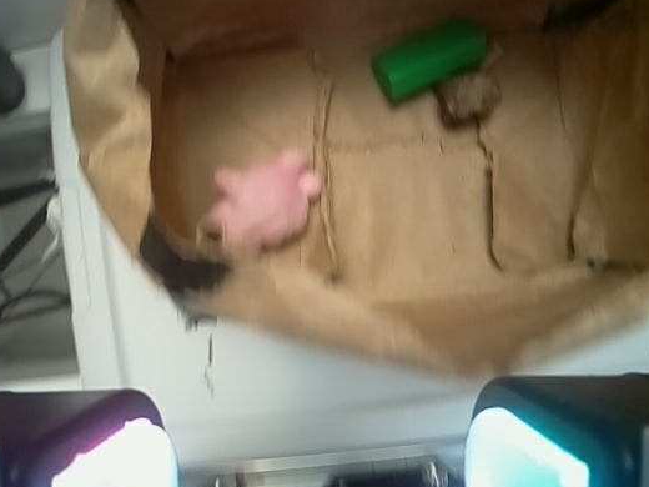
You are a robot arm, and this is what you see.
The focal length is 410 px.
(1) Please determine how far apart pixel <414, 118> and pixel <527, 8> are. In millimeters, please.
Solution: 87
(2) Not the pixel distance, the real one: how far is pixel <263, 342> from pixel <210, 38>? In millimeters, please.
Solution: 186
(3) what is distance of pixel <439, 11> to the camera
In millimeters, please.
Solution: 241
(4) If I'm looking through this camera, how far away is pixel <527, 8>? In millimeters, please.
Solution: 237
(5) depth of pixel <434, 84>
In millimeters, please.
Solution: 248
